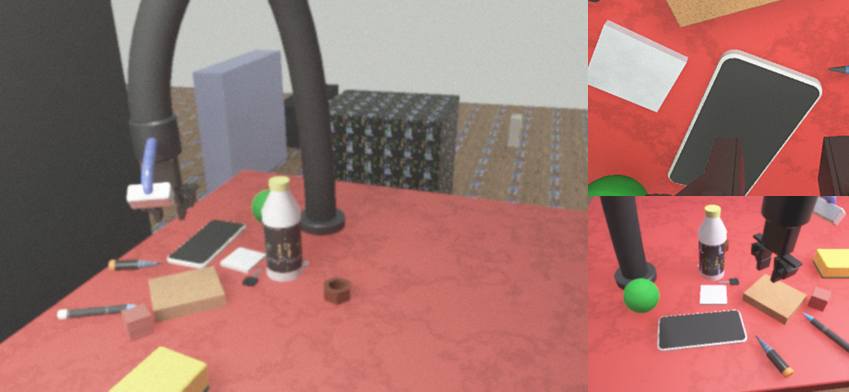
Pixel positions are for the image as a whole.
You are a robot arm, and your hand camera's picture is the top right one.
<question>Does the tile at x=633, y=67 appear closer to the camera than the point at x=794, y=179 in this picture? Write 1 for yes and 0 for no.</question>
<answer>1</answer>
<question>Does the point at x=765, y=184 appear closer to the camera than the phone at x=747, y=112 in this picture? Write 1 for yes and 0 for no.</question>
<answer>0</answer>
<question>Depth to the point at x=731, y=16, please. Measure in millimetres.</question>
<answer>204 mm</answer>
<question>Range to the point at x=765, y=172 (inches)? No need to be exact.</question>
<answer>12 in</answer>
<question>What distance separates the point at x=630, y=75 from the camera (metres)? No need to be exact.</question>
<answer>0.24 m</answer>
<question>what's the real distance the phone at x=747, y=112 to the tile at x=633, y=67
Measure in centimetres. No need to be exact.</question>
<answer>9 cm</answer>
